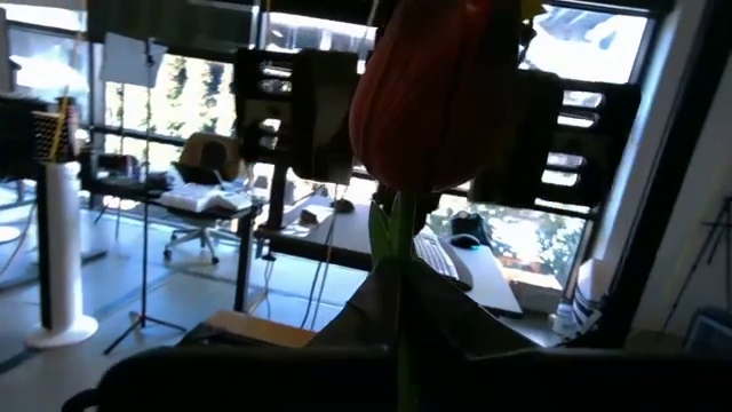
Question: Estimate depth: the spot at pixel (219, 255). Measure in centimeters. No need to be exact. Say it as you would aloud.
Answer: Three hundred twenty-six centimetres.

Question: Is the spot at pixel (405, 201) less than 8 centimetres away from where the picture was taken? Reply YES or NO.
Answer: NO.

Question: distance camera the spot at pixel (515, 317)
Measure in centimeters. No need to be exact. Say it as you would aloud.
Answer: One hundred two centimetres.

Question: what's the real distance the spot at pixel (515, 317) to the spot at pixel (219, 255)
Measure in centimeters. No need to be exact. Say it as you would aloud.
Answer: Two hundred eighty-three centimetres.

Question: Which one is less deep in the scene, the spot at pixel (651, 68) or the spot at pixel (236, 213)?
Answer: The spot at pixel (236, 213).

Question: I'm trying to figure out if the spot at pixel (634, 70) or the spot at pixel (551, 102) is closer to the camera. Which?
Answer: The spot at pixel (551, 102).

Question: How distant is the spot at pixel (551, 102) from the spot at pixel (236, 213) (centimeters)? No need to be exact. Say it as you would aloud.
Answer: Two hundred six centimetres.

